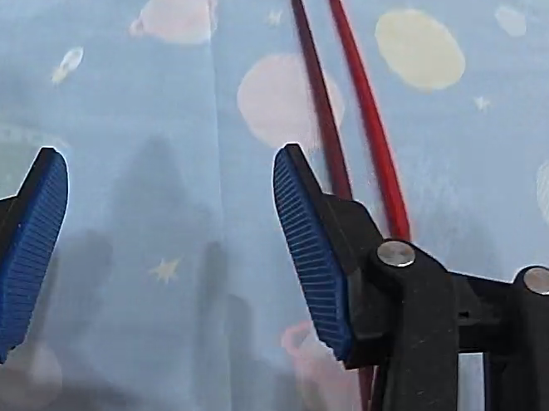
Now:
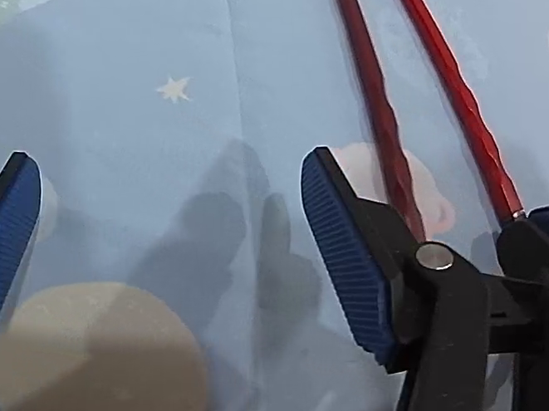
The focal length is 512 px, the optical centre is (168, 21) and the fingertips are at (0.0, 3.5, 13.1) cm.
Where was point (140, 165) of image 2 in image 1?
[132, 339]
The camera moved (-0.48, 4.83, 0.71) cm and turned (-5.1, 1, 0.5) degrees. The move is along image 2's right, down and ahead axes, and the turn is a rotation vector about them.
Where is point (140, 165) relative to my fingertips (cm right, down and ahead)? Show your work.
In image 1: (132, 339)
Lens distortion: too large to triangulate
Depth by eye ≈ 14.1 cm
Right of the camera = (x − centre x) × depth / focal length = (140 − 168) × 14.1 / 512 = -0.8 cm
Down from the camera = (y − centre y) × depth / focal length = (165 − 21) × 14.1 / 512 = 4.0 cm
Offset = (right, down, depth) − fingertips = (-0.8, 4.0, 14.1) − (0.0, 3.5, 13.1) = (-0.8, 0.5, 1.0) cm
Would closing now pinch that exact spot? maybe
